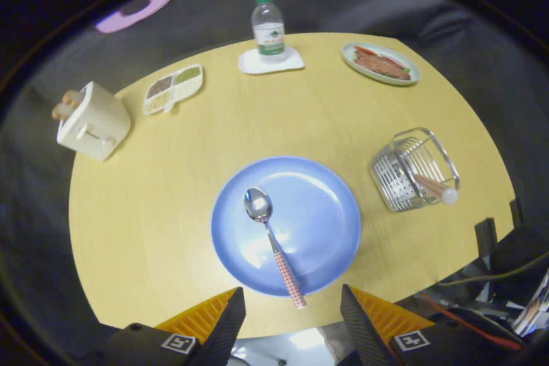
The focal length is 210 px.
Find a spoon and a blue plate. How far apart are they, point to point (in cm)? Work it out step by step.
Spoon: at (257, 199), depth ≈ 26.4 cm
Blue plate: at (316, 210), depth ≈ 27.1 cm
Offset across the image ≈ 7.8 cm
Depth offset = 27.1 - 26.4 = 0.7 cm
Total distance = sqrt(offset across the image^2 + depth offset^2) = sqrt(7.8^2 + 0.7^2) = 7.8 cm
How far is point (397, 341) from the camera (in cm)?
6.3
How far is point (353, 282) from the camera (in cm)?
25.9
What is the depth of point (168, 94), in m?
0.30
